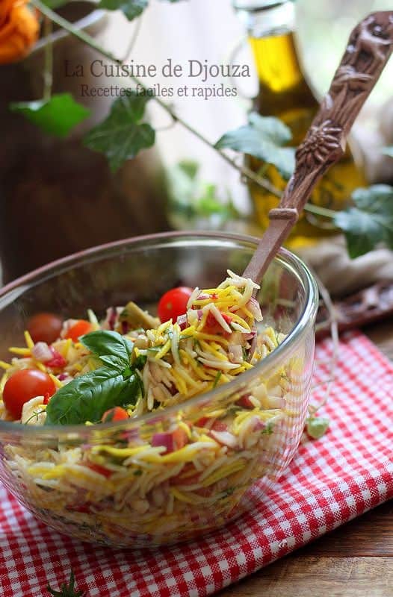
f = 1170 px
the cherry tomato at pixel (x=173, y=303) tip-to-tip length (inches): 1.0
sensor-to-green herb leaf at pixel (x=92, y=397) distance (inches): 25.4
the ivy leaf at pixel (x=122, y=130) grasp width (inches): 2.0
